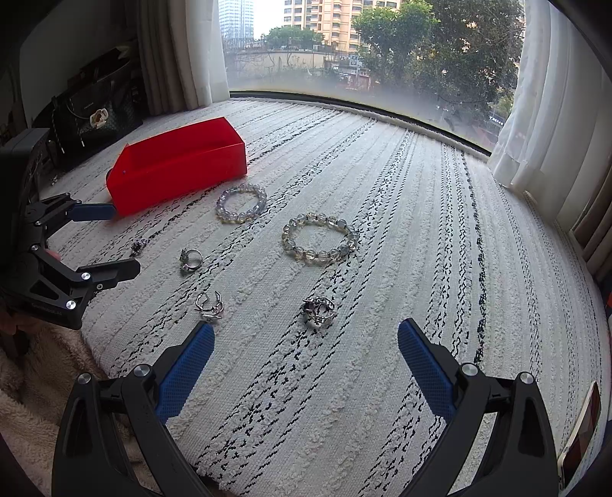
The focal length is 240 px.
Given the spot at (x=153, y=86) and the spot at (x=430, y=258), return the one farther from the camera. Answer: The spot at (x=153, y=86).
Distance of the spot at (x=437, y=242) from the lens? Report lengths in cm. Don't use digits. Answer: Twenty-five centimetres.
What distance is the spot at (x=319, y=326) from the camera at? Report lengths in cm. Don't use digits. Answer: Eighteen centimetres.
Does the spot at (x=160, y=393) lie beyond 10 centimetres of the camera? Answer yes or no. Answer: No.
In this image, which is closer: the spot at (x=414, y=81) or the spot at (x=322, y=221)? Answer: The spot at (x=322, y=221).
